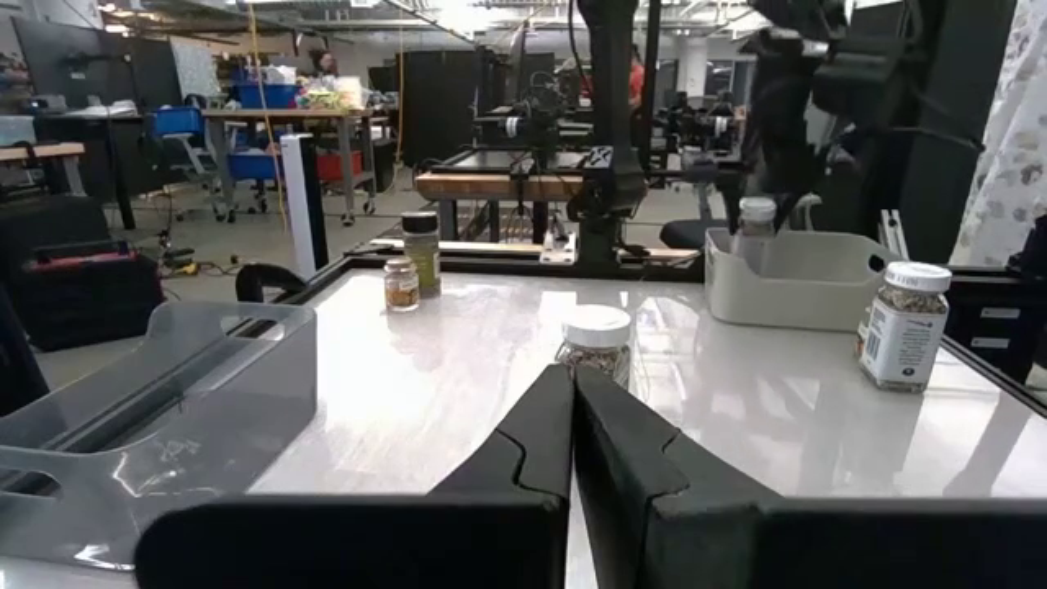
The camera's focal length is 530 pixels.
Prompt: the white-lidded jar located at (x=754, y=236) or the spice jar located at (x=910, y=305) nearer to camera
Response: spice jar

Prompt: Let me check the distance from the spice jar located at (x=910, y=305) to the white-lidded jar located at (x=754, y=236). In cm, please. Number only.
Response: 17.3

